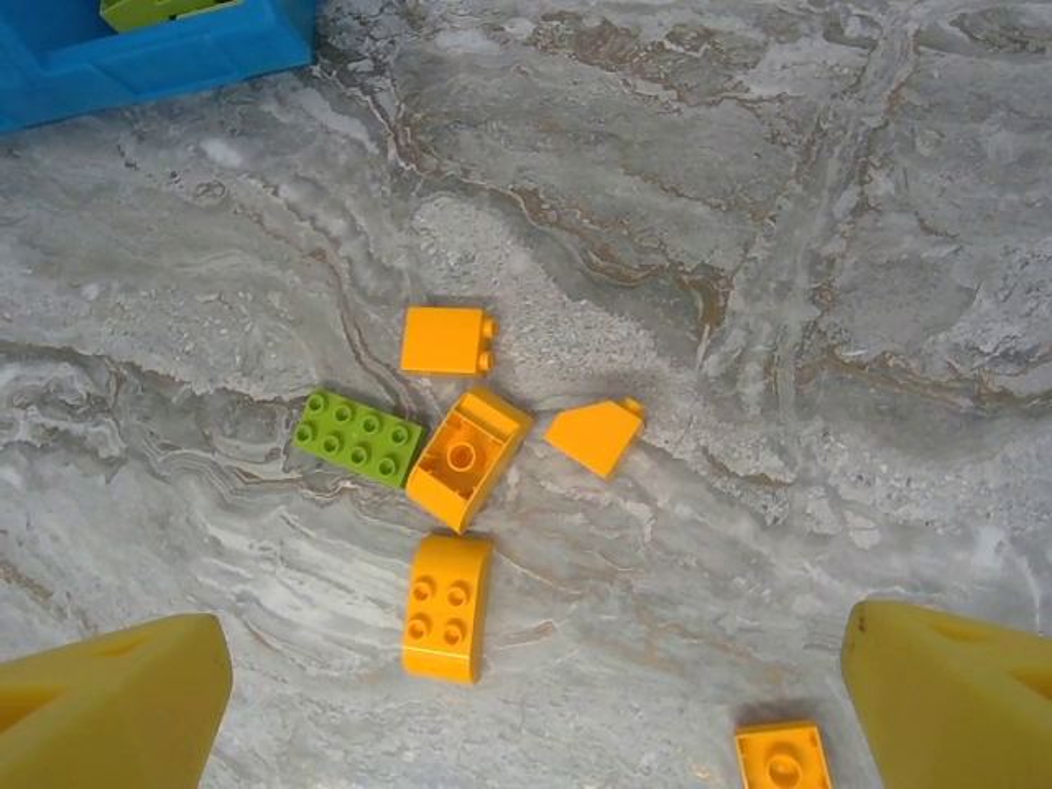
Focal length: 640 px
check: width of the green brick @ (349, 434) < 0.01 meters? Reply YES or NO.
NO
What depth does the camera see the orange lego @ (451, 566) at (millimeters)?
It's roughly 283 millimeters from the lens.
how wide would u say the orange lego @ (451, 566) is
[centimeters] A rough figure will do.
Around 3 centimeters, I'd say.
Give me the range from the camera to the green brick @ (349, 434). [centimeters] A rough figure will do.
31 centimeters from the camera.
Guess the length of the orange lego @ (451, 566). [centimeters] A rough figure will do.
That's around 6 centimeters.
